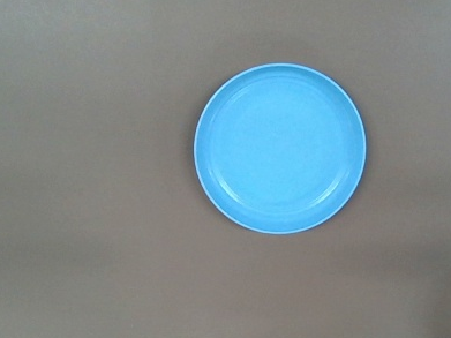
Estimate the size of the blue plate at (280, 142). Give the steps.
True size ~ 19.6 cm
Edges: (195, 148), (365, 148)
Size in the image = 365 - 195 = 170 px
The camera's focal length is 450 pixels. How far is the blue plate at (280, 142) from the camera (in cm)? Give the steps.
Distance = focal length * true size / size in the image = 450 * 19.6 / 170 = 51.9 cm
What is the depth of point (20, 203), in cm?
56.5
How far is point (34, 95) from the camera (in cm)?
52.3
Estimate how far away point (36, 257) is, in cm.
58.8
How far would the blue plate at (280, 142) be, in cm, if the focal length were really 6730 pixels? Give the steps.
Distance = focal length * true size / size in the image = 6730 * 19.6 / 170 = 775.9 cm
